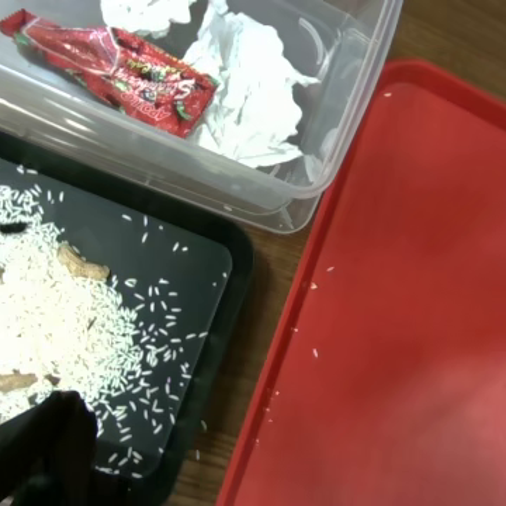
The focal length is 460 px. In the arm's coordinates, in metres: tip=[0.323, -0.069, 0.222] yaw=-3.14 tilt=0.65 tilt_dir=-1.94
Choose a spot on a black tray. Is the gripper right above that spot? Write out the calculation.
Black tray: at (210, 273)
Going straight down, the gripper lands at: (222, 348)
Error right in the picture ≈ -0.010 m
Error up in the picture ≈ 0.051 m
Picture right, in the arm's axes = (cos(yaw), sin(yaw)) = (cos(-3.14), sin(-3.14)) = (-1.000, -0.002)
Picture up, in the arm's axes = (-sin(yaw), cos(yaw)) = (0.002, -1.000)
Move = error right × picture right + error up × picture up = -0.010 × (-1.000, -0.002) + 0.051 × (0.002, -1.000) = (0.010, -0.051) m
New position = tip + move = (0.323, -0.069) + (0.010, -0.051) = (0.333, -0.120) m
Length of the move = √(0.010² + (-0.051)²) = 0.052 m
Lined up (within 0.02 m)? 0.052 ≥ 0.02, so no
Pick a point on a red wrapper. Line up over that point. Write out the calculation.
Red wrapper: at (130, 72)
Going straight down, the gripper lands at: (222, 348)
Error right in the picture ≈ -0.070 m
Error up in the picture ≈ 0.180 m
Picture right, in the arm's axes = (cos(yaw), sin(yaw)) = (cos(-3.14), sin(-3.14)) = (-1.000, -0.002)
Picture up, in the arm's axes = (-sin(yaw), cos(yaw)) = (0.002, -1.000)
Move = error right × picture right + error up × picture up = -0.070 × (-1.000, -0.002) + 0.180 × (0.002, -1.000) = (0.070, -0.180) m
New position = tip + move = (0.323, -0.069) + (0.070, -0.180) = (0.393, -0.249) m
Length of the move = √(0.070² + (-0.180)²) = 0.193 m
Lined up before the move (within 0.02 m)? 0.193 ≥ 0.02, so no
